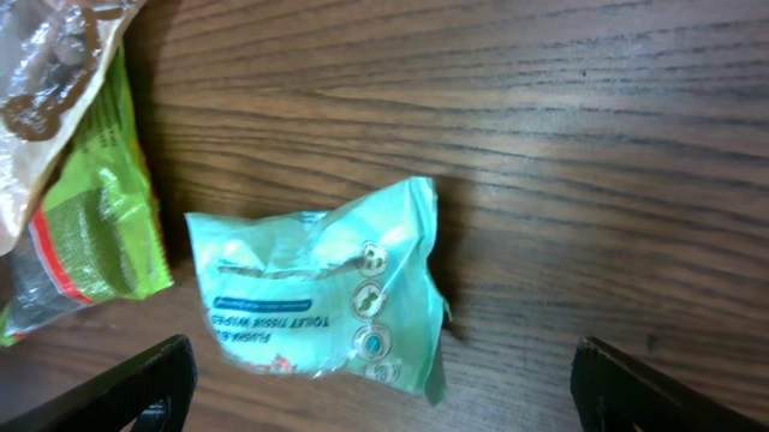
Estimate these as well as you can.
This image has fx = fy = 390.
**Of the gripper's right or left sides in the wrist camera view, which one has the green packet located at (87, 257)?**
left

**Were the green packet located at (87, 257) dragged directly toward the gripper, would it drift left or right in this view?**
right

